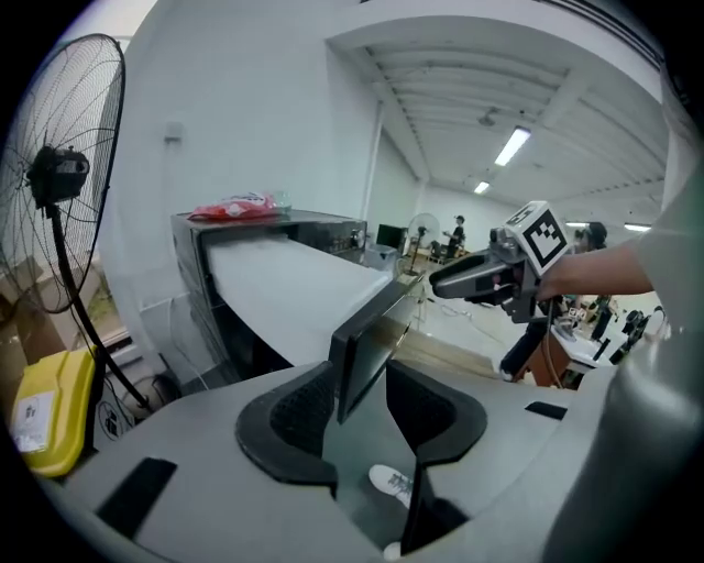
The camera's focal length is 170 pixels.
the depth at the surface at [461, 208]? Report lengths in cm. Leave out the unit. 451.4
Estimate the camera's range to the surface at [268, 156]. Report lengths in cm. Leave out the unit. 85.0
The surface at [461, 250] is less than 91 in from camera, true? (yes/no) no
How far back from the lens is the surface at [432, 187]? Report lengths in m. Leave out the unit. 4.779
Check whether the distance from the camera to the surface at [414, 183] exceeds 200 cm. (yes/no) yes
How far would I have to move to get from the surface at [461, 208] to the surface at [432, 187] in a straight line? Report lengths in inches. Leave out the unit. 45.3
